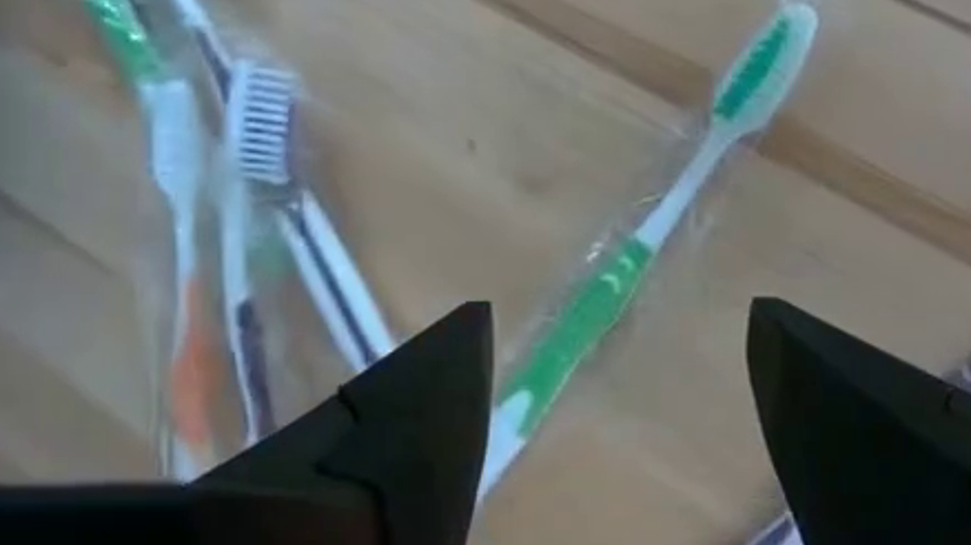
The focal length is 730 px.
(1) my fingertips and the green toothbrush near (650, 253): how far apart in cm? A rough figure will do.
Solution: 7 centimeters
